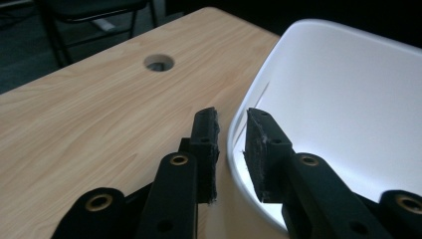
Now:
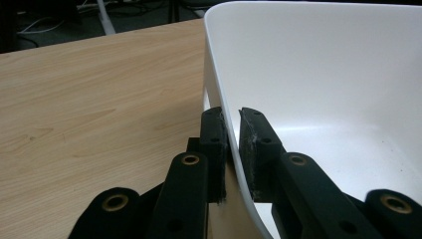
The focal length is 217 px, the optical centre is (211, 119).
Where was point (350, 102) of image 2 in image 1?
hidden
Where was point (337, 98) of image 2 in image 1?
hidden
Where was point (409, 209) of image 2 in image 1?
on the gripper
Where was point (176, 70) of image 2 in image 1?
[55, 176]
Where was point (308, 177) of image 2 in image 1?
on the gripper
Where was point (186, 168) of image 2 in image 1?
on the gripper
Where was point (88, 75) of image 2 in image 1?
out of view
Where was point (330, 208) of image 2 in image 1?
on the gripper
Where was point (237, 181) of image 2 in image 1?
on the gripper
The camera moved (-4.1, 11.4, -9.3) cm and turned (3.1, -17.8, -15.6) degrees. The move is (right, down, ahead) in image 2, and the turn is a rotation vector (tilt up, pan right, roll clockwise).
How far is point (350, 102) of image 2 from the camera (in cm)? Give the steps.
In image 1: hidden, so can't triangulate
Depth by eye: about 25.8 cm
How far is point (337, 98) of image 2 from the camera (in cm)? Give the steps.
In image 1: hidden, so can't triangulate
Depth by eye: about 25.4 cm
